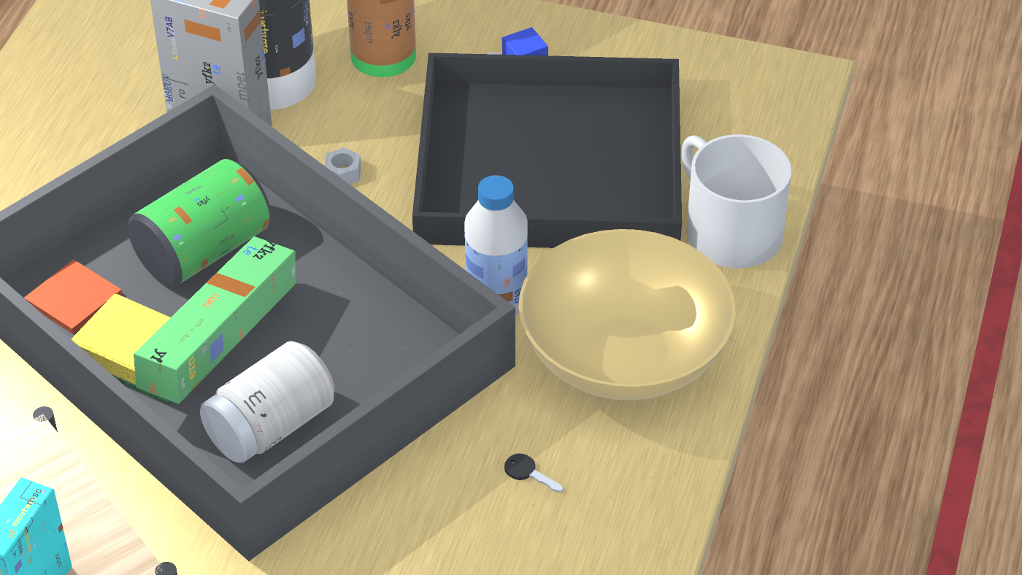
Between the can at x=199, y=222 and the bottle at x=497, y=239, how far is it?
about 0.3 m
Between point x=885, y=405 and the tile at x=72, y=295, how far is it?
about 1.2 m
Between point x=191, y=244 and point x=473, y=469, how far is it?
about 0.3 m
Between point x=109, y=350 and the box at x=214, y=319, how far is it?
about 0.1 m
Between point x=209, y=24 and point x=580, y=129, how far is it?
about 0.4 m
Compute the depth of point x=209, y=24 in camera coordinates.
about 2.0 m
